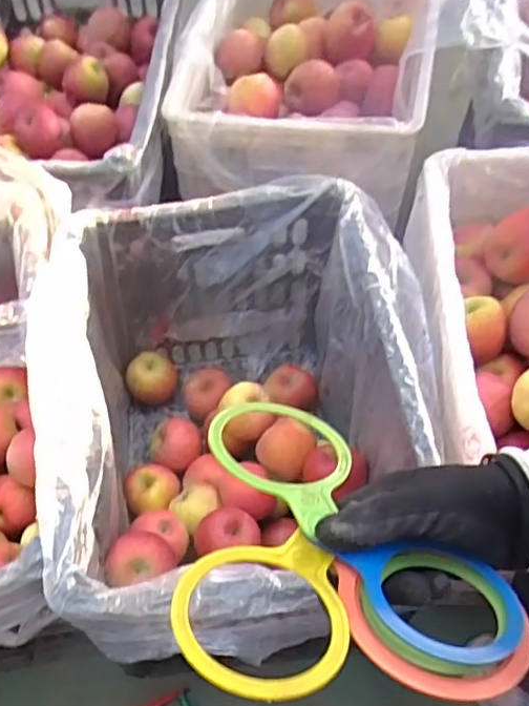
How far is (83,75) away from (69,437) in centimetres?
60.7

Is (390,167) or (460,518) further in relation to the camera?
(390,167)

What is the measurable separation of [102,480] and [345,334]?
337 mm

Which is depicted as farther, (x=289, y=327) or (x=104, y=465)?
(x=289, y=327)

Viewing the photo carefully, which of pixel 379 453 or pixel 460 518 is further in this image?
pixel 379 453

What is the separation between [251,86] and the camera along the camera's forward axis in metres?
0.953

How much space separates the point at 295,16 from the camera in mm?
1199

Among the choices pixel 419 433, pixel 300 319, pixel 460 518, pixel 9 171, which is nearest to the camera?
pixel 460 518

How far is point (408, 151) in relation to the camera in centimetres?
90.6

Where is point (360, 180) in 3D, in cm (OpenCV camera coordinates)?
(12.3, -21.4, 93.2)

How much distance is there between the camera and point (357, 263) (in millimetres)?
719

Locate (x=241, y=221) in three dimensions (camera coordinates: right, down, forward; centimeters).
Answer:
(-3.1, -14.1, 78.5)

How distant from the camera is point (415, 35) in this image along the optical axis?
96.9cm

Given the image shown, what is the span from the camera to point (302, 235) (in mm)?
826

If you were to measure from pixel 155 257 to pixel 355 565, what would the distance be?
1.851 feet

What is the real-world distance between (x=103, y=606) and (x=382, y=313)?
0.406m

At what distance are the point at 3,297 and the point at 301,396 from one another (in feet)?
1.374

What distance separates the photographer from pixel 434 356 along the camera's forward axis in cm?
68.5

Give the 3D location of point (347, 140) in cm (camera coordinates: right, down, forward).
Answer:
(9.8, -24.7, 87.8)

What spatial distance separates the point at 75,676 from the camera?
710 millimetres

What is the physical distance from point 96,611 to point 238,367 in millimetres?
549

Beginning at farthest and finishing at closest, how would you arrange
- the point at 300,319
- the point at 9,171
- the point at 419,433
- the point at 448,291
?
1. the point at 300,319
2. the point at 9,171
3. the point at 448,291
4. the point at 419,433

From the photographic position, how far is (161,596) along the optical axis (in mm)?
474
